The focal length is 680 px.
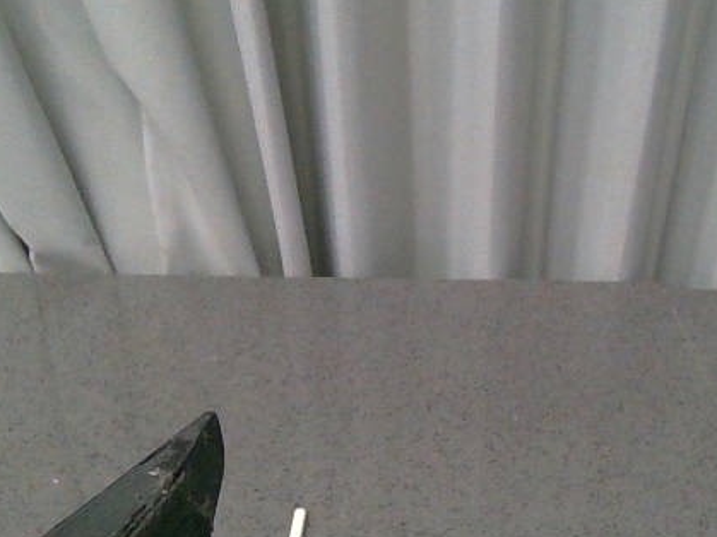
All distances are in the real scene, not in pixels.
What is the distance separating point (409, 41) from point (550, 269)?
27.9 cm

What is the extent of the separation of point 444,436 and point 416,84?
0.328 metres

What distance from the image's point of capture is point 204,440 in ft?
0.300

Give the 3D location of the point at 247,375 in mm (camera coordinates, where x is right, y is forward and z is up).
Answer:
(-90, 574, -88)

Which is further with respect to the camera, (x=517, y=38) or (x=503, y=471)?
(x=517, y=38)

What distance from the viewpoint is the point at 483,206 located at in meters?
0.652

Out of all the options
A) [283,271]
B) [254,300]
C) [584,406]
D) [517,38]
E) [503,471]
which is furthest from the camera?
[283,271]

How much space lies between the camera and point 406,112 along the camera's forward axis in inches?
25.68

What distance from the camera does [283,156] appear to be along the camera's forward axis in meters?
0.657

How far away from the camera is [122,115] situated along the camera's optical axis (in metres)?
0.662

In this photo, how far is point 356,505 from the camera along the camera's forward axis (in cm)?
44.5

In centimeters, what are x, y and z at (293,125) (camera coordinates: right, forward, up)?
(-6.1, 67.0, 13.8)

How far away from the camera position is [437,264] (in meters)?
0.724

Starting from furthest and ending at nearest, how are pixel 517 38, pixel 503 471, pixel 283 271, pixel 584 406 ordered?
pixel 283 271 → pixel 517 38 → pixel 584 406 → pixel 503 471

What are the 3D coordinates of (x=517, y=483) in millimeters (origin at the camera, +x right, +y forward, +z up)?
(107, 449, -145)

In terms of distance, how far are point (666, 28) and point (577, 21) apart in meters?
0.077

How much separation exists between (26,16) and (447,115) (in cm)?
38.1

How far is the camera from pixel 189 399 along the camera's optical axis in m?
0.553

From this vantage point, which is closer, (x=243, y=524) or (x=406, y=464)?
(x=243, y=524)

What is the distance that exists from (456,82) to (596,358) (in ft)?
0.896

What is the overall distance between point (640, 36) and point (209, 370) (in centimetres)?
45.8

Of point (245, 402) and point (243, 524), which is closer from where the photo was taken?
point (243, 524)

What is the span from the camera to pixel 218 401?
54.8 cm
